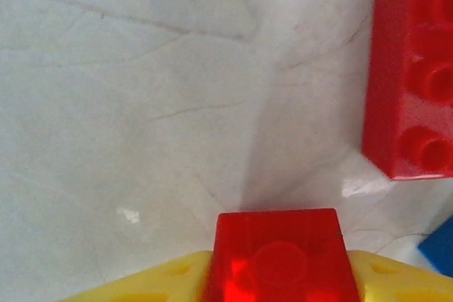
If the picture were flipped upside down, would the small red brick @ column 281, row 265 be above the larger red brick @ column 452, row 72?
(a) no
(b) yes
(b) yes
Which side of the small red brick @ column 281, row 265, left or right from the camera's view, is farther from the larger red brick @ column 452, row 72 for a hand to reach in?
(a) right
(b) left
(b) left
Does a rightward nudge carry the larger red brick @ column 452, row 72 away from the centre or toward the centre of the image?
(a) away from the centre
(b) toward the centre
(a) away from the centre
